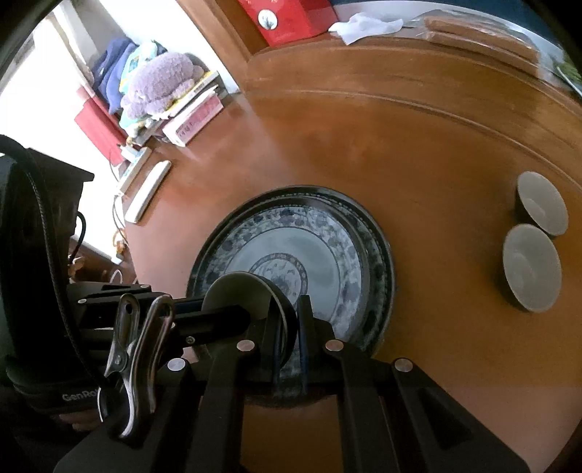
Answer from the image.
The distance separating the surface at (230, 72) and the surface at (465, 140) is roughly 489 millimeters.
The z-distance from the camera to the surface at (363, 267) is 141 millimeters.
The surface at (332, 301) sits 146 millimeters from the camera.
Between the surface at (176, 132) and the surface at (469, 320), the distance is 566 millimeters.
In the comparison between the surface at (465, 140) and the surface at (176, 132), the closer to the camera is the surface at (465, 140).
The depth of the surface at (151, 205) exceeds that of the surface at (469, 320) by 267 millimeters.
